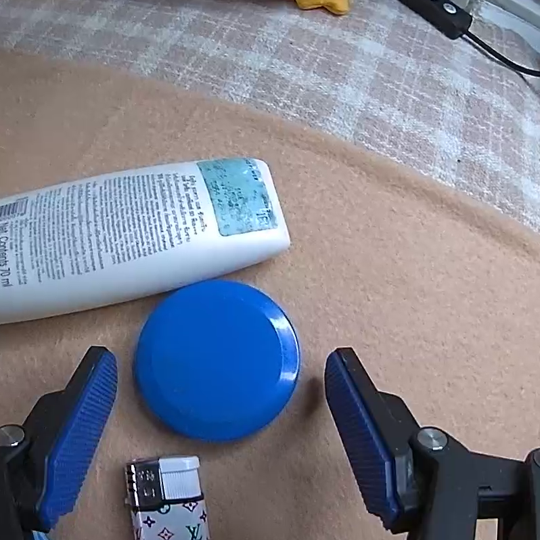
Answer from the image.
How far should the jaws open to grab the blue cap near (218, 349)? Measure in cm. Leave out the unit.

5

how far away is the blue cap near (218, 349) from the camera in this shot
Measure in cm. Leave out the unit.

12

